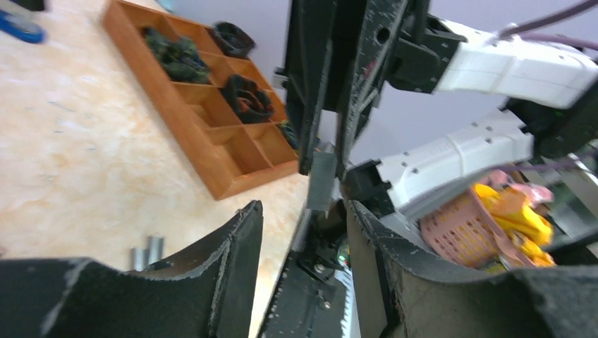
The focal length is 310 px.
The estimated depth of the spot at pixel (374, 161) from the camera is 46 cm.
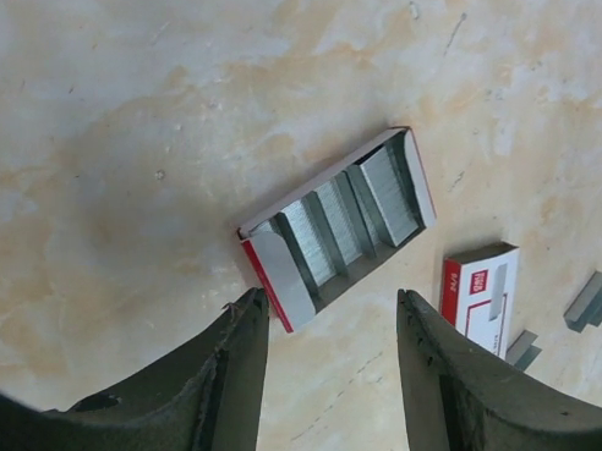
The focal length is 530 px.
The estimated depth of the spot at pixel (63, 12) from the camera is 13 cm.
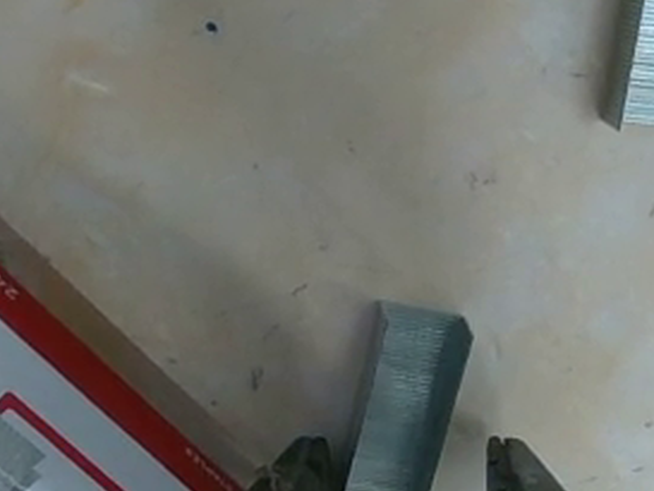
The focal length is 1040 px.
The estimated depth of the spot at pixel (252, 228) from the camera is 14 cm.
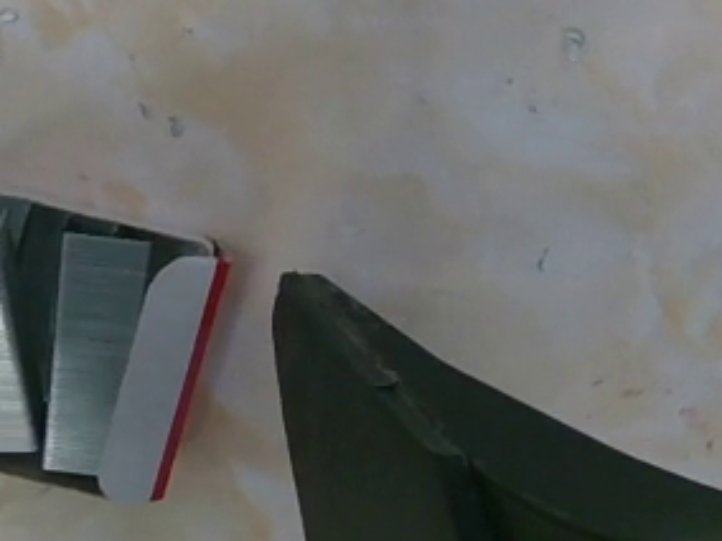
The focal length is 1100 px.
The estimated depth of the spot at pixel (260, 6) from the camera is 15 cm.
